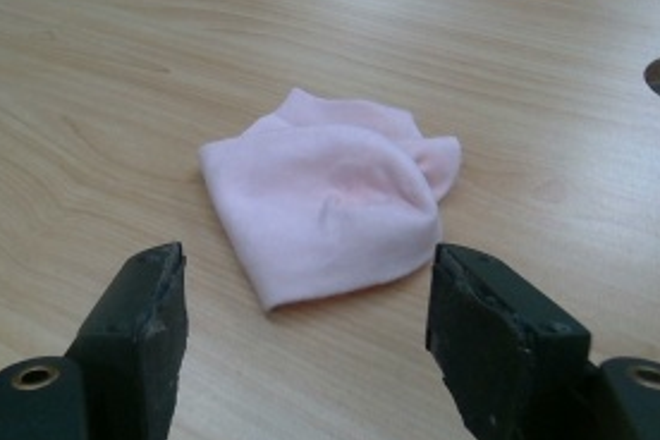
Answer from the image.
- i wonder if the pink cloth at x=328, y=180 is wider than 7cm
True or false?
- true
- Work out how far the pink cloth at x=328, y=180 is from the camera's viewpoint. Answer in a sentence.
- The depth is 20.2cm.
